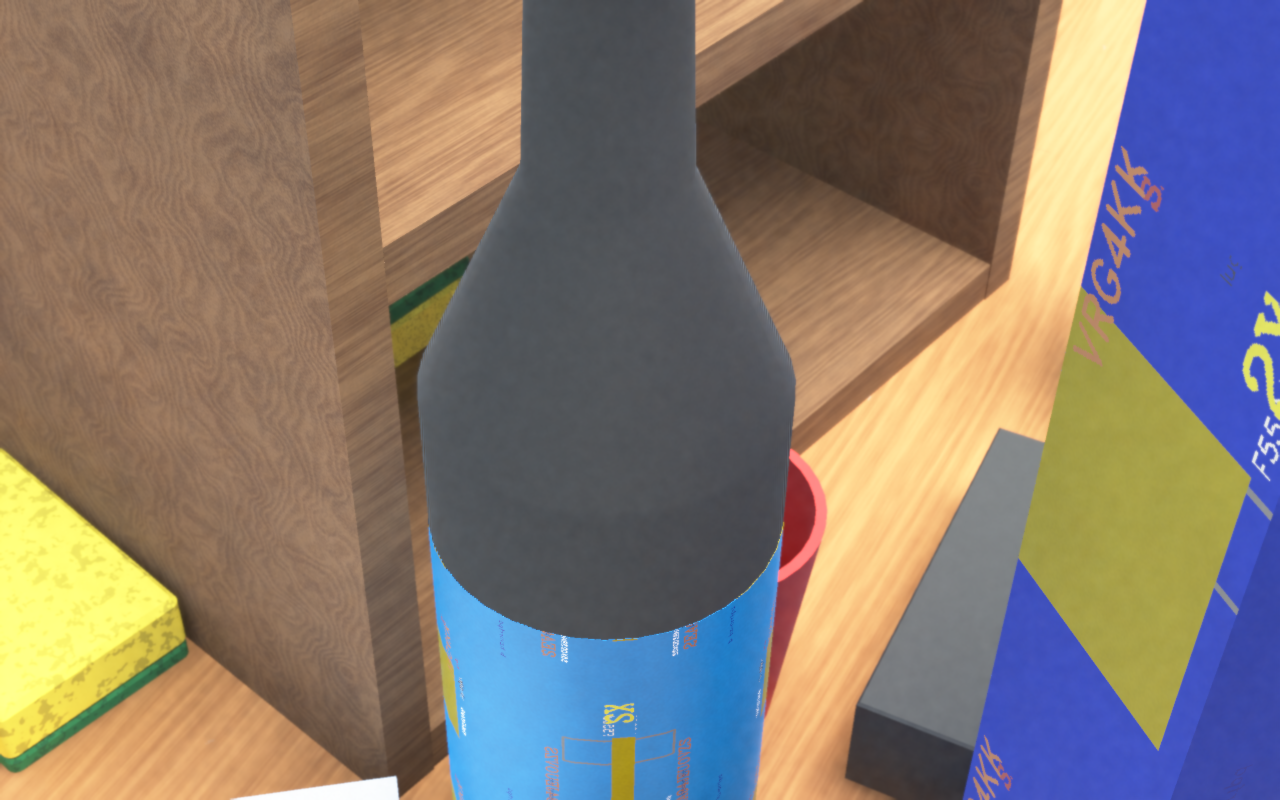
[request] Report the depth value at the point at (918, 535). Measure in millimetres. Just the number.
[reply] 594
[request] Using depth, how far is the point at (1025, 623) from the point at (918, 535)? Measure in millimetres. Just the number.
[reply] 236
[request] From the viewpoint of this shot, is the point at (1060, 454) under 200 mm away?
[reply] no
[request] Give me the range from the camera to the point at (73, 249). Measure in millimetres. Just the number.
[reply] 467
